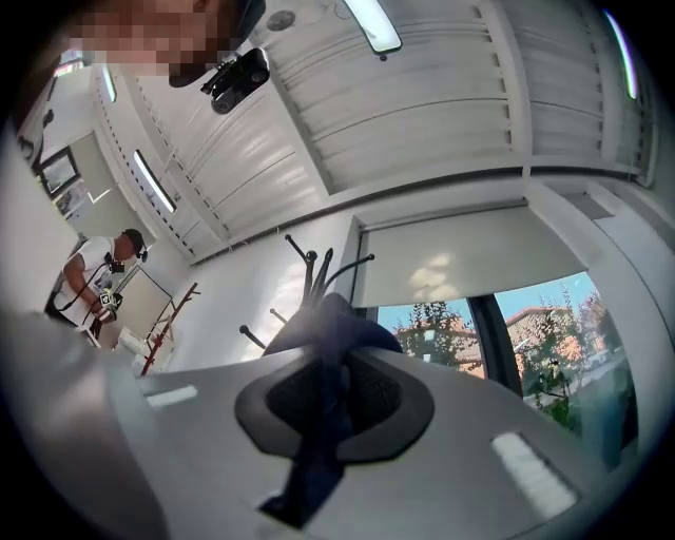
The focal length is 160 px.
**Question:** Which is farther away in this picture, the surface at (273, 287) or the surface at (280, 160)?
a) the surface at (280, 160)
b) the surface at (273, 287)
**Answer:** a

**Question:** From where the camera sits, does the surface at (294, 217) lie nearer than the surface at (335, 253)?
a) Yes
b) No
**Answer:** b

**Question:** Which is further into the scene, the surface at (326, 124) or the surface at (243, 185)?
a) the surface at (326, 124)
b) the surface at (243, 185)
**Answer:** b

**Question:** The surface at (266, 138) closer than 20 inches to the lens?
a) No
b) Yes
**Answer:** a

